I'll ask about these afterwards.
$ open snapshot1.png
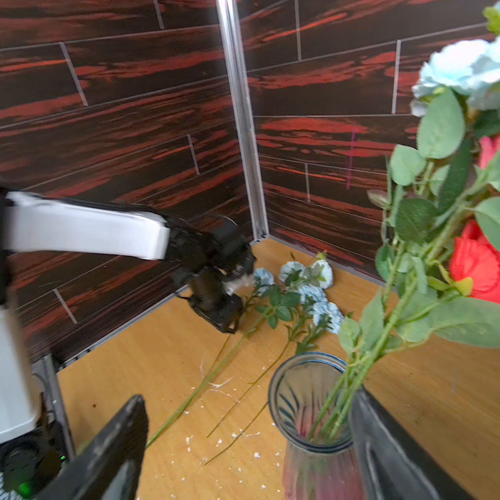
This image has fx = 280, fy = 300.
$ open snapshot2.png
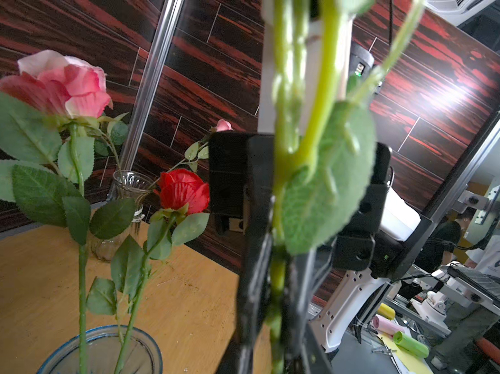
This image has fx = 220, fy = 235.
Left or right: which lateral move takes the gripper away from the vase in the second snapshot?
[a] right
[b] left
a
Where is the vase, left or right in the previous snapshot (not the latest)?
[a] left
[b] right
b
